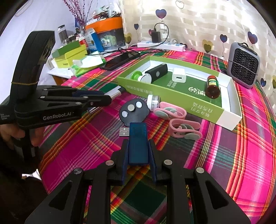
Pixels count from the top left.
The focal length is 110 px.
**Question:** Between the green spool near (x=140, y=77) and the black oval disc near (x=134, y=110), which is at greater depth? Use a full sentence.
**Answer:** Of the pair the green spool near (x=140, y=77) and the black oval disc near (x=134, y=110), the one farther out is the green spool.

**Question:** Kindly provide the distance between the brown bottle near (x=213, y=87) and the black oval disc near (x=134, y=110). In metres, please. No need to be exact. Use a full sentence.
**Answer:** Going straight from the brown bottle near (x=213, y=87) to the black oval disc near (x=134, y=110) covers 0.16 m.

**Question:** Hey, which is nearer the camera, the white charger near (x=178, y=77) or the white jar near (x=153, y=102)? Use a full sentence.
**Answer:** From the camera's viewpoint, the closer of the white charger near (x=178, y=77) and the white jar near (x=153, y=102) is the white jar.

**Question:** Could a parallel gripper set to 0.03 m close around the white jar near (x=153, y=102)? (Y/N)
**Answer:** Y

